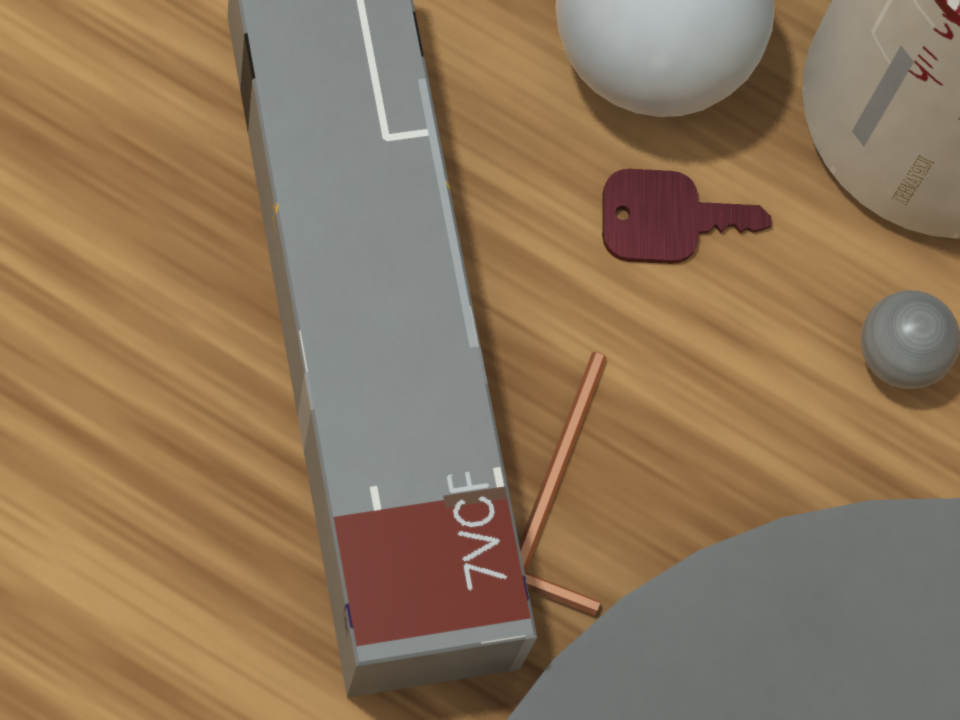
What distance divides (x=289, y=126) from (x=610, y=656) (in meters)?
0.154

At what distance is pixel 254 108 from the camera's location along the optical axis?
2.562ft

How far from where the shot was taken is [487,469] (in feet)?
2.458

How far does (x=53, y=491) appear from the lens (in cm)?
77.6

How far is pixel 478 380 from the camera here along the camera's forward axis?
756 mm

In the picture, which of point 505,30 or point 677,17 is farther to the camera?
point 505,30

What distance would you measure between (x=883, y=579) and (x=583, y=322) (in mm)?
103

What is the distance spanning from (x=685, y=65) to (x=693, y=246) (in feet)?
0.177

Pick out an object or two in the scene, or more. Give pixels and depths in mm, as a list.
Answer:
- hex key (551,490): 785 mm

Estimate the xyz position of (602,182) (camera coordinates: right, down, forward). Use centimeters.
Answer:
(3.2, -4.7, 81.7)

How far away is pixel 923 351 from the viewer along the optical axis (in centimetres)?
78.6

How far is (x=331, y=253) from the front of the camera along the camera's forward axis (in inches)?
30.01

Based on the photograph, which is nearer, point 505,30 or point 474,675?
point 474,675

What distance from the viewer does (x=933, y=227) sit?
2.656 ft

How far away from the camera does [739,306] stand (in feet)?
2.657

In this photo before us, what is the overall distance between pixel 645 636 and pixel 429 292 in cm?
10.0

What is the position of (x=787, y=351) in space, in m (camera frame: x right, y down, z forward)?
(0.080, -0.002, 0.807)
